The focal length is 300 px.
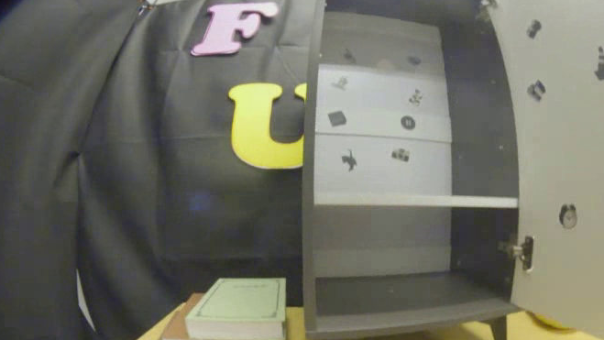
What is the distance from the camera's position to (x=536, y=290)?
0.31m

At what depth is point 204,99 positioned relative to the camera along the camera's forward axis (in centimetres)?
90.3

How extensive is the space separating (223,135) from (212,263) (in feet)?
1.42

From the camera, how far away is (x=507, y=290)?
390 millimetres

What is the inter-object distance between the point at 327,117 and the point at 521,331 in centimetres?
76.4

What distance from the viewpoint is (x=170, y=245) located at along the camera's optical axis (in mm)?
798

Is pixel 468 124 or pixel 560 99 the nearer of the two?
pixel 560 99

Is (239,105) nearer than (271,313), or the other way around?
(271,313)

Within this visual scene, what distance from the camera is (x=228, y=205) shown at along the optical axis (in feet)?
2.71

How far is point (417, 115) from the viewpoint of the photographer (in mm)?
716

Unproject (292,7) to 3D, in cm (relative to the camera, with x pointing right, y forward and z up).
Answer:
(-7.2, 102.4, 75.7)

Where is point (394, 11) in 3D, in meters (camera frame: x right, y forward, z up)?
(0.237, 0.720, 0.550)

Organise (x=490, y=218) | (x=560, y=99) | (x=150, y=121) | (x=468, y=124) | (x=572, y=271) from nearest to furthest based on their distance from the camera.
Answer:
(x=572, y=271) < (x=560, y=99) < (x=490, y=218) < (x=468, y=124) < (x=150, y=121)

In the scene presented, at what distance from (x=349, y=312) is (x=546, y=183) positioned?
0.40 m

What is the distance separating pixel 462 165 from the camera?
2.071ft

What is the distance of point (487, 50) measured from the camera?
51.1cm

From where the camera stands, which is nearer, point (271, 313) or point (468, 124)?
point (271, 313)

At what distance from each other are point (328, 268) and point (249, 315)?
0.25 metres

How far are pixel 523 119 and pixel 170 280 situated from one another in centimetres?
101.0

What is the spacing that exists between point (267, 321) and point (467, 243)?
0.48 metres

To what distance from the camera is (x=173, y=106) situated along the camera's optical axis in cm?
89.0

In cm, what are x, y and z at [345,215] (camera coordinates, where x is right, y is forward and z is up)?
(10.0, 65.5, -11.9)

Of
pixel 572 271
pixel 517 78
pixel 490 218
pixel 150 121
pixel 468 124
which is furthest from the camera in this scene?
pixel 150 121
